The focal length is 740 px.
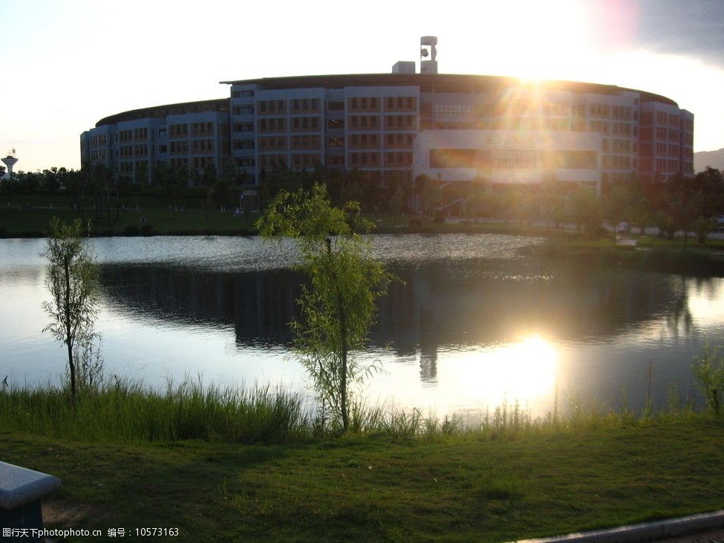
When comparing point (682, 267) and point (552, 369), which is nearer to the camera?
point (552, 369)

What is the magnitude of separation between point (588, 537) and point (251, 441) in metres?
5.34

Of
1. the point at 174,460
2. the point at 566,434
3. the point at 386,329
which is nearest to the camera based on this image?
the point at 174,460

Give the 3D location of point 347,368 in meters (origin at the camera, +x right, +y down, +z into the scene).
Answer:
(-0.28, 1.90, 14.69)

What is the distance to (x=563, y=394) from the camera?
1632 cm

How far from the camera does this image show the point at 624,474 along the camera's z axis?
8505 millimetres

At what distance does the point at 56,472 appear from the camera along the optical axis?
326 inches

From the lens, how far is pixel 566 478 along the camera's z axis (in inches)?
330

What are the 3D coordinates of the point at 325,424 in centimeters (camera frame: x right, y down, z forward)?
(-64, 267, 1301)

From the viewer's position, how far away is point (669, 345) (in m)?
21.6

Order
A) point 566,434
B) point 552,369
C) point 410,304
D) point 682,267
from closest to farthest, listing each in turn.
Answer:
point 566,434, point 552,369, point 410,304, point 682,267

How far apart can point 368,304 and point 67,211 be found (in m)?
74.3

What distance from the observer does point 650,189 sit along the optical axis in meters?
79.4

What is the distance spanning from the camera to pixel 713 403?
39.8 ft

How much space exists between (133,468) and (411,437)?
426 cm

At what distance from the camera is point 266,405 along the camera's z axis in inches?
488

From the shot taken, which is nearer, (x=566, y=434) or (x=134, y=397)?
(x=566, y=434)

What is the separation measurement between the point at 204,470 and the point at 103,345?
15.0 m

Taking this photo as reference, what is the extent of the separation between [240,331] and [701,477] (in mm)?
17566

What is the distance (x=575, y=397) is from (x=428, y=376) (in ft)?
12.4

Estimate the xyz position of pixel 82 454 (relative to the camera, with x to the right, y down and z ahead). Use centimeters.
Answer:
(-333, 218, 889)

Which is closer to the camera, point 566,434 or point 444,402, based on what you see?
point 566,434

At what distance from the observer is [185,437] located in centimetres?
1094
